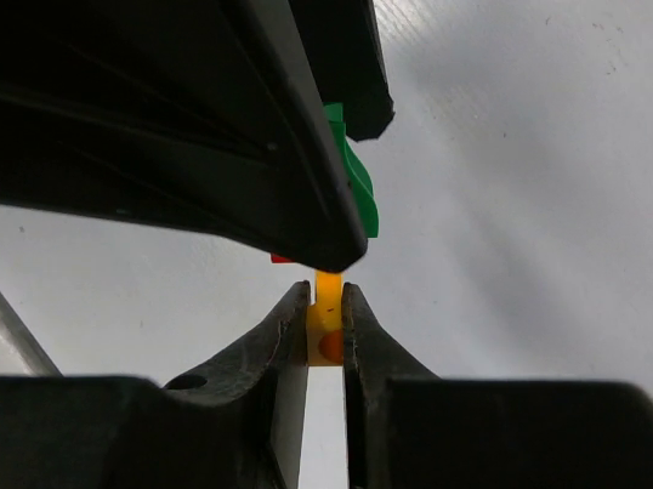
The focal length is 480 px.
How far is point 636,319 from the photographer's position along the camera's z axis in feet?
0.79

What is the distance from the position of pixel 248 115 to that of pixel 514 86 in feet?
0.67

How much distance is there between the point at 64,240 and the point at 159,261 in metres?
0.07

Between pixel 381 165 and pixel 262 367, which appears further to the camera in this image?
pixel 381 165

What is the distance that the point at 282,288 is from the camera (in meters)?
0.28

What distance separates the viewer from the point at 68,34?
6.5cm

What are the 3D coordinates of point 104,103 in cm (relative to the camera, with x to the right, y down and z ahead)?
(-3.1, -2.0, 6.7)

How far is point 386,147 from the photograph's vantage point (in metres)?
0.26

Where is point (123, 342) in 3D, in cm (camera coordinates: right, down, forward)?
(-13.4, 6.5, 31.9)

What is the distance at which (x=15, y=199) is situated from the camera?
0.252 feet

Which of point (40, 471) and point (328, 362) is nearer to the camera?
point (40, 471)

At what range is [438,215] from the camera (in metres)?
0.26

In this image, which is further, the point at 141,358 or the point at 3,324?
the point at 3,324

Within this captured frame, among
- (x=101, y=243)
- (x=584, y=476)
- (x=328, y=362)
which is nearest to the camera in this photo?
(x=584, y=476)

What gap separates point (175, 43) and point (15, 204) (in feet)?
0.13

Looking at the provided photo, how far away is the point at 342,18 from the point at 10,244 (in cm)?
31.3

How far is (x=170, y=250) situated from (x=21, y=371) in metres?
0.15

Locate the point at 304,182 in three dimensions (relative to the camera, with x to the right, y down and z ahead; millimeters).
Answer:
(-4, -11, 82)

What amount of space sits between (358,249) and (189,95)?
0.04m

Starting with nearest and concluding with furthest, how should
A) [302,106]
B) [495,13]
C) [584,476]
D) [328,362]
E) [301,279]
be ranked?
[584,476]
[302,106]
[328,362]
[495,13]
[301,279]

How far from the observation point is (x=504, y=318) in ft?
0.84

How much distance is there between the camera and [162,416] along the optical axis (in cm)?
4.2

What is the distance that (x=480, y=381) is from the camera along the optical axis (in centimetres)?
3.4
